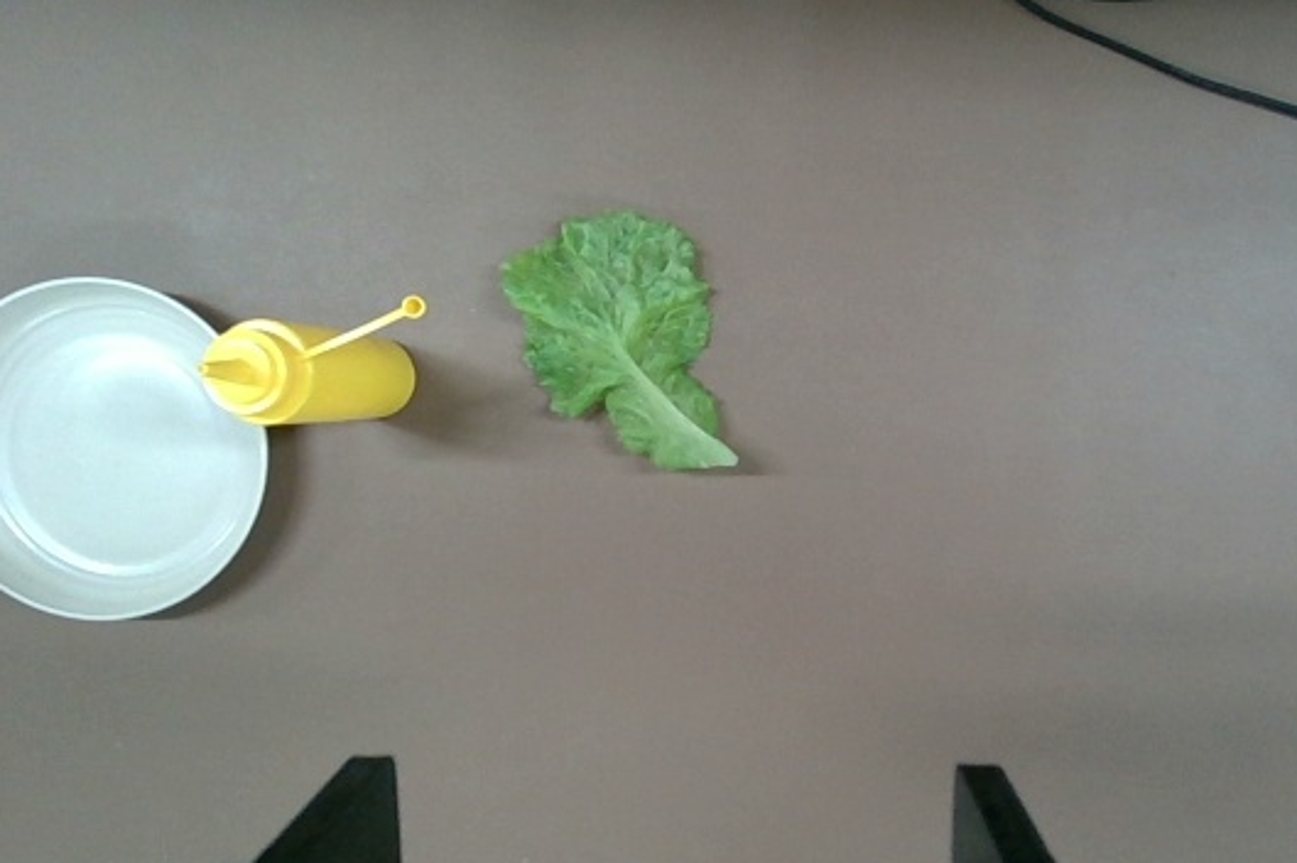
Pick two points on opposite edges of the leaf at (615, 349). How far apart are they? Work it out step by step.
Physical size: about 13.8 cm
Edges: (594, 216), (632, 450)
Size in the image = sqrt((632 - 594)^2 + (450 - 216)^2) = 237 px
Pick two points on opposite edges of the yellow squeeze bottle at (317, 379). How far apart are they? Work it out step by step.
Physical size: about 4.6 cm
Edges: (310, 326), (324, 420)
Size in the image = sqrt((324 - 310)^2 + (420 - 326)^2) = 95 px
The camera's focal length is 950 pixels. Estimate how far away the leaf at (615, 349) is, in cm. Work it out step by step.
Distance from the camera = focal length * physical size / size in the image = 950 * 13.8 / 237 = 55.3 cm
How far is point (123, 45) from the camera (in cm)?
55.2
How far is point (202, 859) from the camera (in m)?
0.578
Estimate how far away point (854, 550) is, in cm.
56.7
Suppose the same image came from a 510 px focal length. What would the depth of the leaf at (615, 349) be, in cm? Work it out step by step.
Distance from the camera = focal length * physical size / size in the image = 510 * 13.8 / 237 = 29.7 cm
